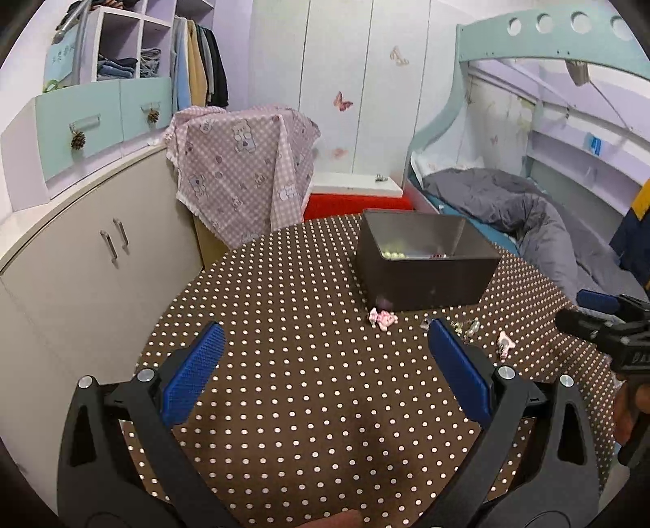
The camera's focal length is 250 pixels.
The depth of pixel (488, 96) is 1.3 m.
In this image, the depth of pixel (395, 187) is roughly 1.5 m.
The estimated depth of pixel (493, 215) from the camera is 1.0 m.
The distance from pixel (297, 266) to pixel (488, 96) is 2.0 m.
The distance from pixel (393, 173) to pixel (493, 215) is 0.8 m.
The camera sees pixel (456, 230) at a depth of 0.3 m.
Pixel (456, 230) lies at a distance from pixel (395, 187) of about 1.3 m.
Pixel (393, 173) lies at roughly 1.7 m from the camera.
